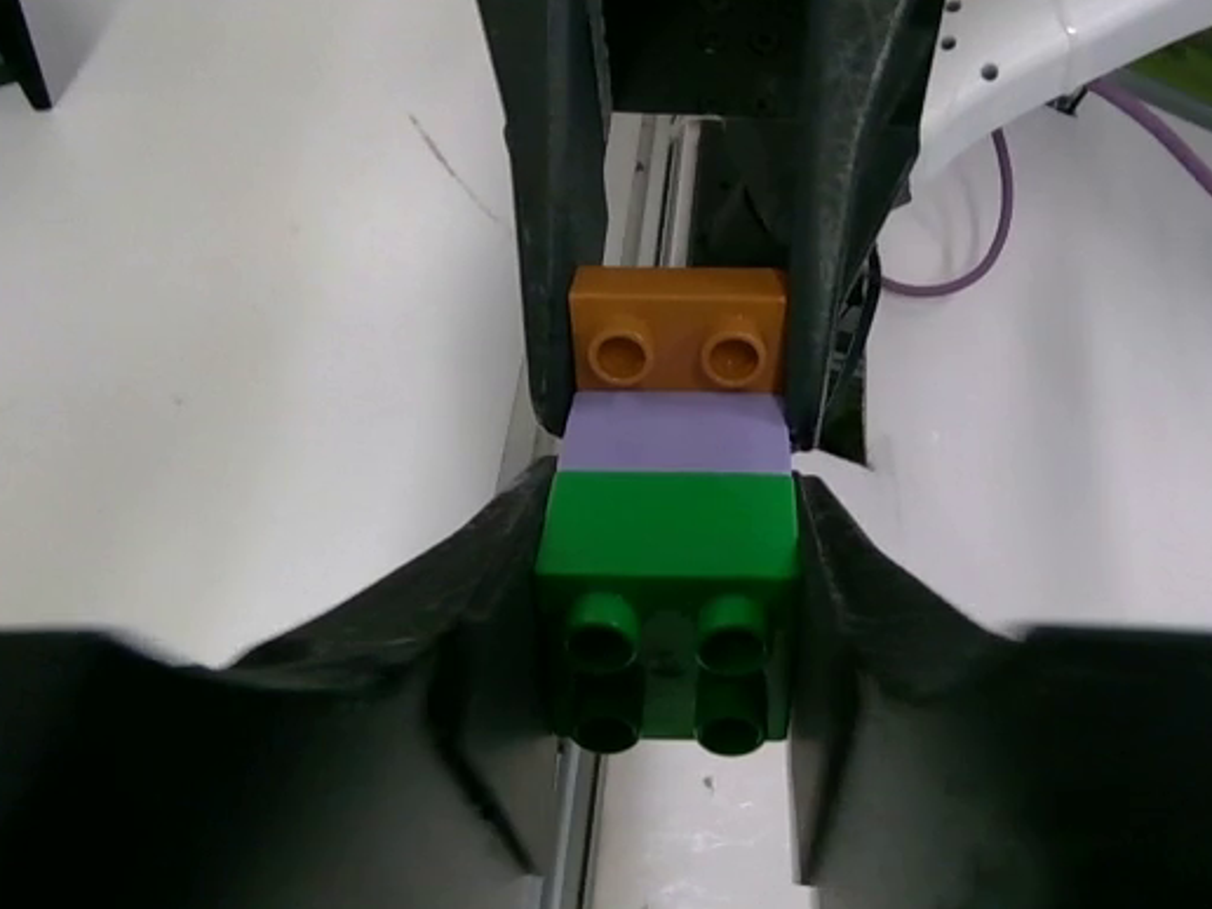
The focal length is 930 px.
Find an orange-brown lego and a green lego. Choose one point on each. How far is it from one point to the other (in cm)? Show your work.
Orange-brown lego: at (656, 330), depth: about 13.7 cm
Green lego: at (665, 567), depth: about 11.1 cm
Offset in the image plane: about 3.0 cm
Depth offset = 13.7 - 11.1 = 2.6 cm
Total distance = sqrt(offset in the image plane^2 + depth offset^2) = sqrt(3.0^2 + 2.6^2) = 4.0 cm
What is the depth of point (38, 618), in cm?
33.1
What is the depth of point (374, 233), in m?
0.452
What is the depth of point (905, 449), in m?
0.525
